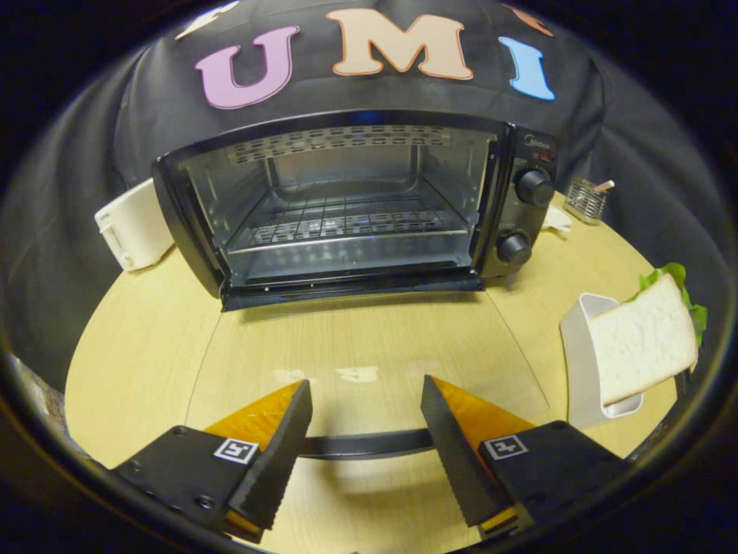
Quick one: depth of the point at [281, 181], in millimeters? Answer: 354 millimeters.
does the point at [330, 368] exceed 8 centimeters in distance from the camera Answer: Yes.
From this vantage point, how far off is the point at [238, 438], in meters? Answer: 0.070 meters.
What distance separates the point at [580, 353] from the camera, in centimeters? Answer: 14.5 centimeters.
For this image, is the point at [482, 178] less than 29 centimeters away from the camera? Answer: Yes.
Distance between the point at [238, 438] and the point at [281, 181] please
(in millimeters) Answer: 386 millimeters.
